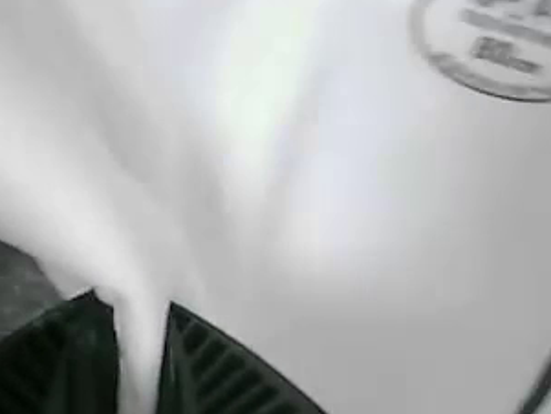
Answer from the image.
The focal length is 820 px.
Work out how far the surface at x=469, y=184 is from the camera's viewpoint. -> Depth: 6.0 in.
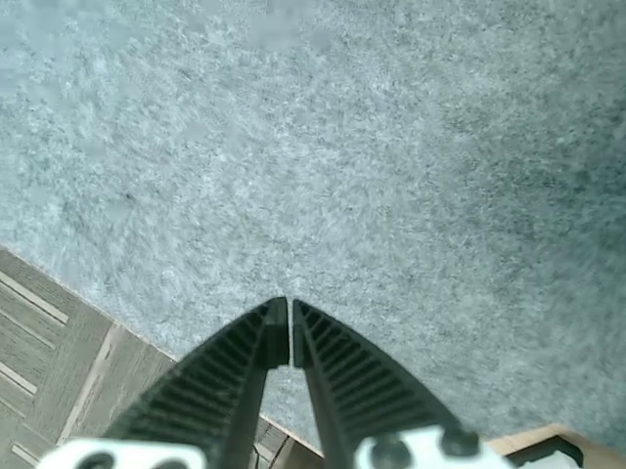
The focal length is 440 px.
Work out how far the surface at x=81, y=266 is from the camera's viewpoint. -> Depth: 11.2 in.
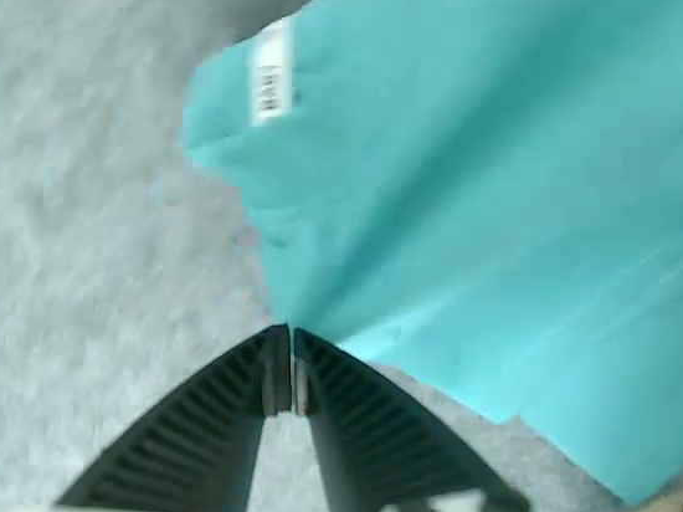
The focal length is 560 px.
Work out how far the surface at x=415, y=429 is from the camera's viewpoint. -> Depth: 3.9 in.
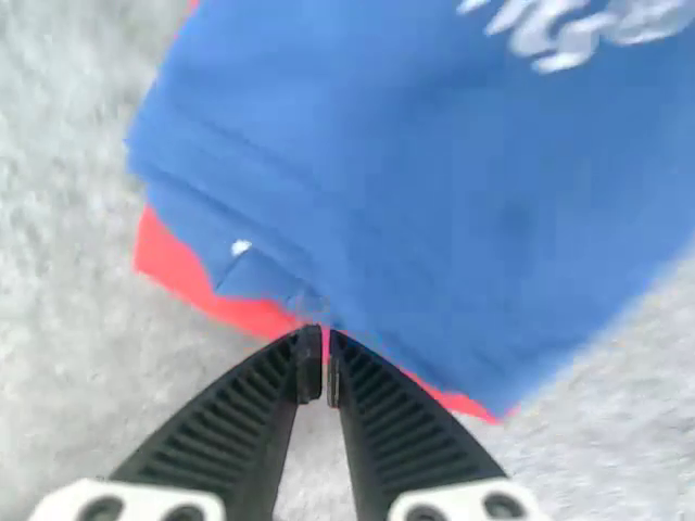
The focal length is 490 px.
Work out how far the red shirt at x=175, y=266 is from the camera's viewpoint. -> Depth: 6.8 in.
